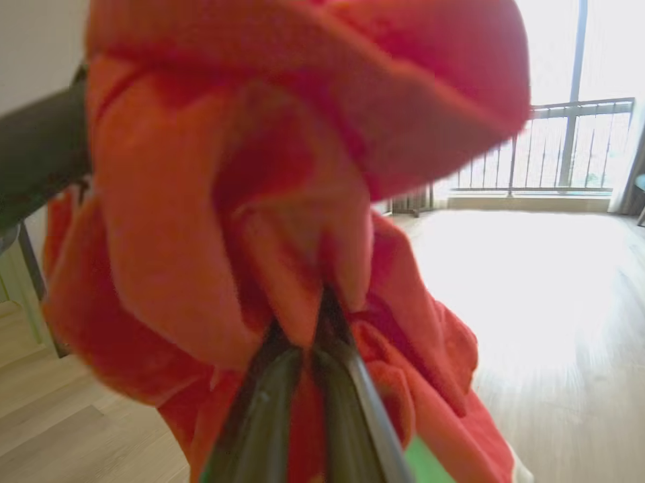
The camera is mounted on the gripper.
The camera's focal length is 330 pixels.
Prompt: Looking at this photo, is pixel (x=508, y=329) or pixel (x=586, y=39) farther from where the picture was taken?
Response: pixel (x=586, y=39)

Prompt: Depth reading at pixel (x=519, y=186)?
Response: 3.49 m

Prompt: Along the viewing direction, how far away is pixel (x=528, y=180)?
Response: 3.43 m

Prompt: Estimate, in the real 3D scene, the distance from pixel (x=596, y=141) to pixel (x=508, y=329).
Response: 2.84 m

Prompt: Depth reading at pixel (x=596, y=141)?
Response: 3.06 m

Prompt: how far apart pixel (x=571, y=106) and pixel (x=528, y=180)
Response: 0.73 m

Prompt: Can you measure pixel (x=586, y=39) to pixel (x=519, y=186)?
Response: 1.36 m

